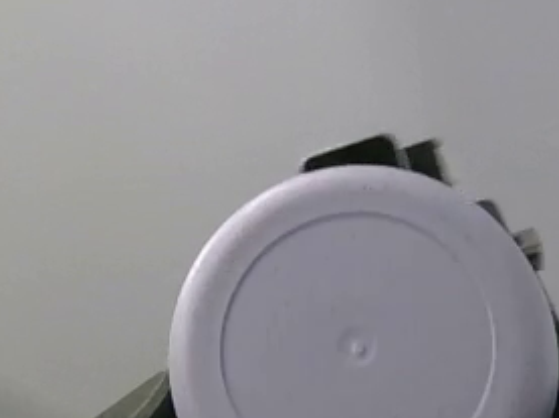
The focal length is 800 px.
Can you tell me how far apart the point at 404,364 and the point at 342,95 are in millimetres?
573

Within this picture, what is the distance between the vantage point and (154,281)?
0.72 m

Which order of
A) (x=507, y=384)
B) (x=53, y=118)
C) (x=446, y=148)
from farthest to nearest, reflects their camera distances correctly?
(x=53, y=118)
(x=446, y=148)
(x=507, y=384)

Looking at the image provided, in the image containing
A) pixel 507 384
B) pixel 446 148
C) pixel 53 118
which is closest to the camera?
pixel 507 384

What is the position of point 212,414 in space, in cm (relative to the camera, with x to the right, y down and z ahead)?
(-0.9, 2.9, 11.0)

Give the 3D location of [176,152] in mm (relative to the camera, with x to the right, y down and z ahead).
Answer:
(-85, -46, 699)

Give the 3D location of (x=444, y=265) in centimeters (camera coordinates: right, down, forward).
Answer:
(2.3, 0.8, 10.9)

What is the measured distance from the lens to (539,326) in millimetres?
106

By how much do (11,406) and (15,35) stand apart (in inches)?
13.21

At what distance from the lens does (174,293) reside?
719 millimetres

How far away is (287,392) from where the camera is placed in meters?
0.11

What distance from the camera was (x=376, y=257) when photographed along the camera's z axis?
11.1 centimetres

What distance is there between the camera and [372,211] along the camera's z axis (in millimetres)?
113

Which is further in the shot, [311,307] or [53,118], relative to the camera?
[53,118]

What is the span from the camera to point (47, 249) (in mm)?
734

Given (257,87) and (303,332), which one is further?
(257,87)

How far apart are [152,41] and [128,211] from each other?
0.473 ft

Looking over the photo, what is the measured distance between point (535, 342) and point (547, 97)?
571mm

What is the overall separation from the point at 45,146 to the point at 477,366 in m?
0.66

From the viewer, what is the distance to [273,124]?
68.0cm

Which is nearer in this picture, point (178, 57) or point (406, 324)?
point (406, 324)

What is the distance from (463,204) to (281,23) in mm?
573

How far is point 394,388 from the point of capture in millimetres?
105
